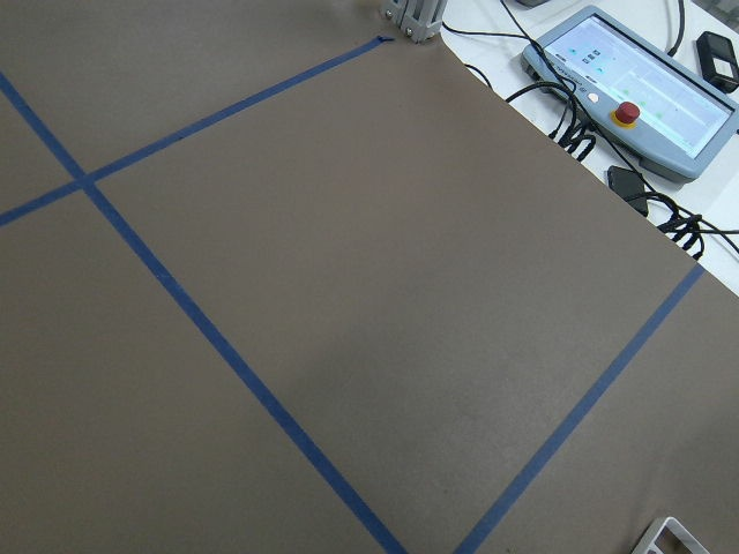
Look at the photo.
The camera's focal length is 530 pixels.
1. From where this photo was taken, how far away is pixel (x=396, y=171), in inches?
Approximately 19.7 in.
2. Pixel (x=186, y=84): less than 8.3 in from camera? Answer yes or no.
no
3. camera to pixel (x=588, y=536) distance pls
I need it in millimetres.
About 371 mm from the camera.
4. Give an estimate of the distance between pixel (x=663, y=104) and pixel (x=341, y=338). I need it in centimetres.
Looks like 64.2 cm.
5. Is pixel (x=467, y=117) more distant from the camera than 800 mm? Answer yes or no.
no
